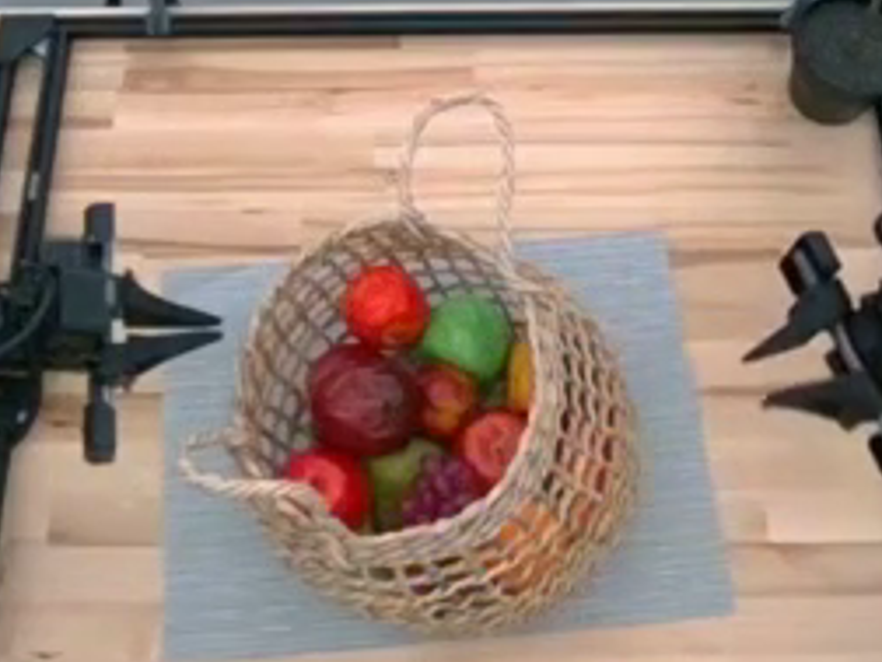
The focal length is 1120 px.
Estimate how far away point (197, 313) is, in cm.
82.1
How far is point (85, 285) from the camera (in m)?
0.733
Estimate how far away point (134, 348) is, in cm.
78.0
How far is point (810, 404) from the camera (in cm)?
79.9
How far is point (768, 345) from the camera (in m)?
0.808
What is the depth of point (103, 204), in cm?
80.8
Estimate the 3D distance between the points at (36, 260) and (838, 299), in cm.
56.8
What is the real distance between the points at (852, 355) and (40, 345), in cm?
57.2
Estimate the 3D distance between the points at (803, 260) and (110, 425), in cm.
52.0
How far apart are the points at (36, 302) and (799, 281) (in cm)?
56.8
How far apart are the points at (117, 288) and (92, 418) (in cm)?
9.9
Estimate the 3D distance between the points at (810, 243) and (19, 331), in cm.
56.9
